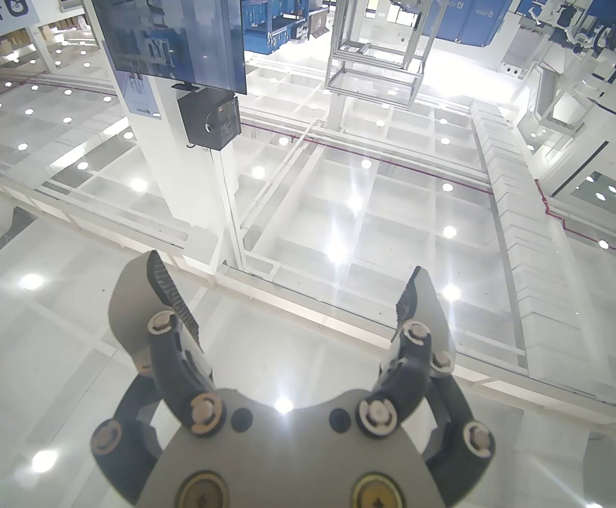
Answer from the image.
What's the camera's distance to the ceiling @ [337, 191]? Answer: About 398 cm
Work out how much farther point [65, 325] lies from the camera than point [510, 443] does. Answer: About 44 cm
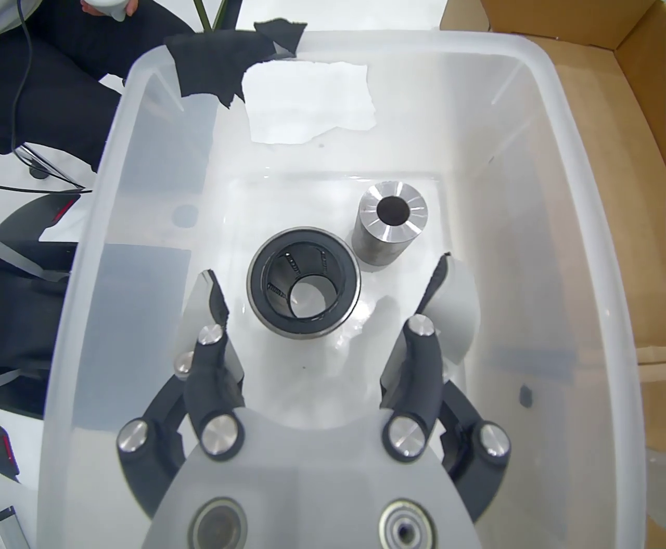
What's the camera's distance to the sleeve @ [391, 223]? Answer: About 14 cm
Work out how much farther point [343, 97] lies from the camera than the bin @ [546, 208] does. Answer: About 3 cm
